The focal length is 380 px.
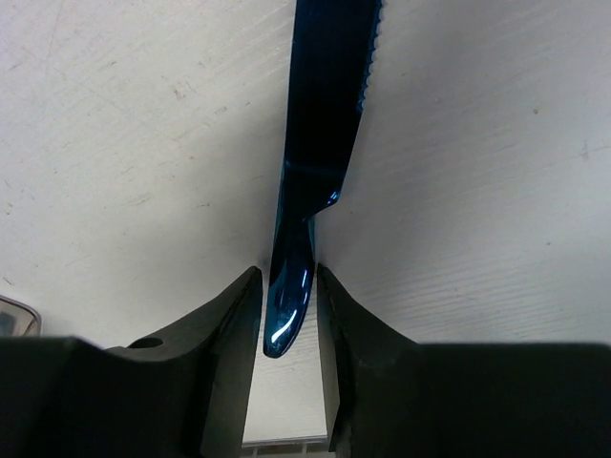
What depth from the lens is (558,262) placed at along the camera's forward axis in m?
0.12

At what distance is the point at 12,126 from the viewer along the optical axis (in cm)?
10.4

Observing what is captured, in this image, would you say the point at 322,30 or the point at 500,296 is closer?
the point at 322,30

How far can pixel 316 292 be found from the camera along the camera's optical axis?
0.14 m

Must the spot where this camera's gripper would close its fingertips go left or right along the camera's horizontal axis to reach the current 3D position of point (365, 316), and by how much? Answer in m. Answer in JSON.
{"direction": "right", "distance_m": 0.021}

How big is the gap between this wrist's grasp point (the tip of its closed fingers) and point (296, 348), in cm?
4.1

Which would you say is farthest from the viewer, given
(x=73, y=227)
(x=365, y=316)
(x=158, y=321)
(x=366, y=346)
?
(x=158, y=321)

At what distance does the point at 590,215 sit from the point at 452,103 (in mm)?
57

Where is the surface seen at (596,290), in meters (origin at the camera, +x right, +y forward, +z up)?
(0.100, 0.127, -0.019)

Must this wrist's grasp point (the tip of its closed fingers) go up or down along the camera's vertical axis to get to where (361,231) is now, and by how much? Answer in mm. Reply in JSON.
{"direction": "up", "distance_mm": 18}

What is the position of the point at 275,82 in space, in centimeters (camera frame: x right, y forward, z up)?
(-0.7, 8.8, 3.6)

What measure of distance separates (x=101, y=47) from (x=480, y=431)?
10.4 cm

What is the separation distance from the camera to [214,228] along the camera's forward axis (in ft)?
0.40

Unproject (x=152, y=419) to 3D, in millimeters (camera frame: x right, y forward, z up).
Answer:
(-21, 51, -25)

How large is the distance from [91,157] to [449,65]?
100 mm

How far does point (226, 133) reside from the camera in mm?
98

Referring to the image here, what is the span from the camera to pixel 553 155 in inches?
3.73

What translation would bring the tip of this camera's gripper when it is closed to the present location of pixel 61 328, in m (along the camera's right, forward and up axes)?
(-0.112, 0.029, -0.029)

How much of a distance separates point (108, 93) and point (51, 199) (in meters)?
0.05

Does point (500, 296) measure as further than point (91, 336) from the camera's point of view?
No

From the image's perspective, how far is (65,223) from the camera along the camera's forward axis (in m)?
0.13

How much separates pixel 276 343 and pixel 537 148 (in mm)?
113

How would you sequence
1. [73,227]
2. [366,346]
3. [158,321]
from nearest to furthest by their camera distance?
[366,346]
[73,227]
[158,321]

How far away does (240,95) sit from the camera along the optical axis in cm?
9.1

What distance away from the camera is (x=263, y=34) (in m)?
0.08

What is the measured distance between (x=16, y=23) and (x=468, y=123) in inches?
4.27

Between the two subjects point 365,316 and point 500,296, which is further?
point 500,296
